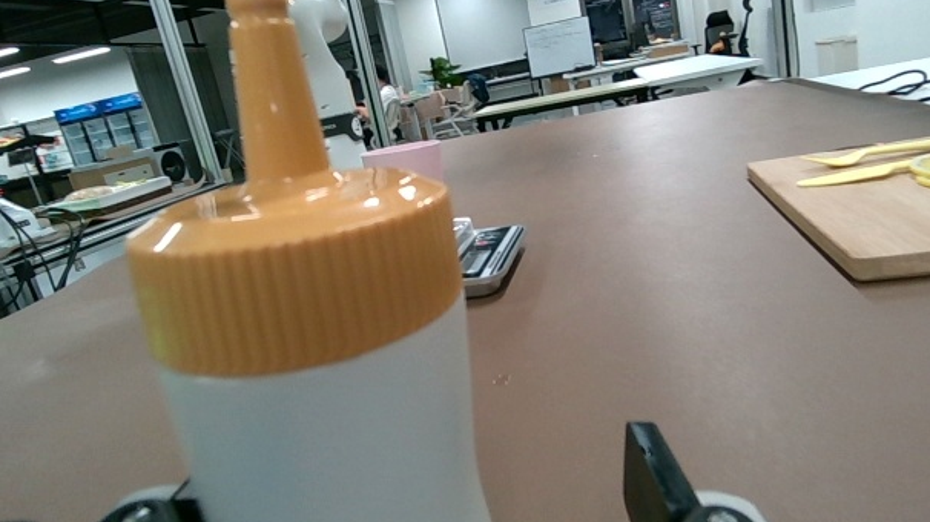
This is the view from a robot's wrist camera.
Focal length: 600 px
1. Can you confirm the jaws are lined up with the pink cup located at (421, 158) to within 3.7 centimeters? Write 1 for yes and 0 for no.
0
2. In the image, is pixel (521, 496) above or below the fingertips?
Below
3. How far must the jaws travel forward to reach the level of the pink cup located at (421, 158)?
Approximately 38.8 centimeters
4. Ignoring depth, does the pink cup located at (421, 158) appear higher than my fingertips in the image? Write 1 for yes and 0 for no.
1
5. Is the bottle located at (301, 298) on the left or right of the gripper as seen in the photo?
Left
